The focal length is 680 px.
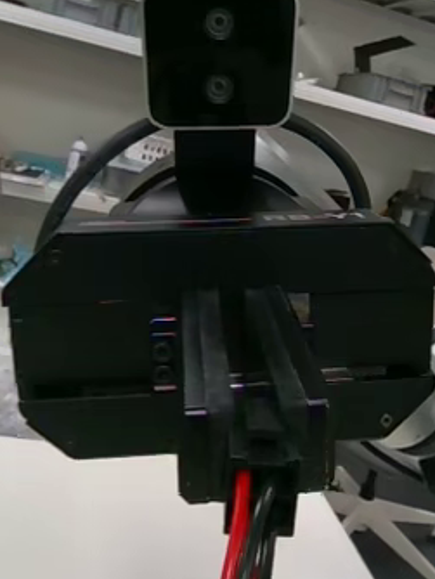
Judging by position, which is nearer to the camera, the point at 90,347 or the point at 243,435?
the point at 243,435

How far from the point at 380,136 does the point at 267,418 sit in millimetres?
3335

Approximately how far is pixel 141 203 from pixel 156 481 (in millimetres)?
801

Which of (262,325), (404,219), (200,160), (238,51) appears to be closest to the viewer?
(262,325)

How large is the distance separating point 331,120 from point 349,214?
3126 millimetres

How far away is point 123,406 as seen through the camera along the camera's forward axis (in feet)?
0.605

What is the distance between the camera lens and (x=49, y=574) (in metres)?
0.718

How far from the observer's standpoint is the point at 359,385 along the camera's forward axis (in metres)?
0.186

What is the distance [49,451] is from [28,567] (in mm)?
253

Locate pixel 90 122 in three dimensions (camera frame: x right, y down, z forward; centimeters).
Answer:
(-52.2, -69.7, 284.3)

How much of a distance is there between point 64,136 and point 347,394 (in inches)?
110.31

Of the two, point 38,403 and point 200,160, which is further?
point 200,160

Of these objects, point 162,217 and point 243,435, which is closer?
point 243,435

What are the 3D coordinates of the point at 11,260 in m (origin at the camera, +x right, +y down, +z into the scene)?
(-0.805, -0.114, 2.722)

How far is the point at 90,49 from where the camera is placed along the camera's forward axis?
2.761 m

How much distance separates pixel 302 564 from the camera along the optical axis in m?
0.838

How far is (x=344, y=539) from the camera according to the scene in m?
0.913

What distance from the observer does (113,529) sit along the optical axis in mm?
819

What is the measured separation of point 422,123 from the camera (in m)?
3.022

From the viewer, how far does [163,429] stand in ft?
0.615

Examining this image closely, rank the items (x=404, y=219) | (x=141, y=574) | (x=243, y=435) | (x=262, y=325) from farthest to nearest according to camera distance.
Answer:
(x=404, y=219) > (x=141, y=574) > (x=262, y=325) > (x=243, y=435)

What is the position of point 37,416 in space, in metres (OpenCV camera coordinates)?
(-0.047, 0.033, 0.183)

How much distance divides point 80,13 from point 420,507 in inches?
88.44
